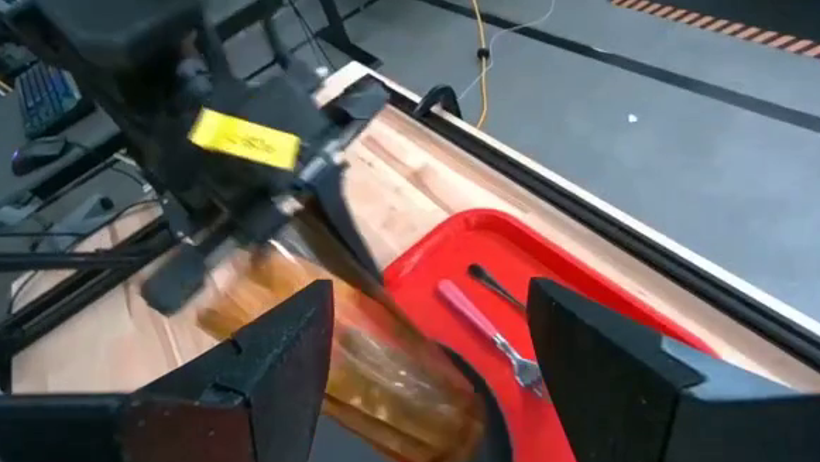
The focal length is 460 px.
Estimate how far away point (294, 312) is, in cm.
8.4
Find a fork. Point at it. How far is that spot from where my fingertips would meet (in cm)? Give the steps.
Where the fingertips would meet: at (436, 297), depth ≈ 10.9 cm
Fork: at (448, 293), depth ≈ 54.0 cm
Ahead = object depth - fingertip depth = 54.0 - 10.9 = 43.1 cm
Right of the fingertips ≈ 5.6 cm
Down from the fingertips ≈ 6.9 cm
Distance = √(ahead² + right² + down²) = √(43.1² + 5.6² + 6.9²) = 44.0 cm
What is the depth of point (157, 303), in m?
0.217
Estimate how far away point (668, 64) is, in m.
2.035
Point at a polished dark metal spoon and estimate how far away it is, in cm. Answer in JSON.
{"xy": [479, 273], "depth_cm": 54.8}
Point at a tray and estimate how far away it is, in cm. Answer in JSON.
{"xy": [483, 238], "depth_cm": 58.3}
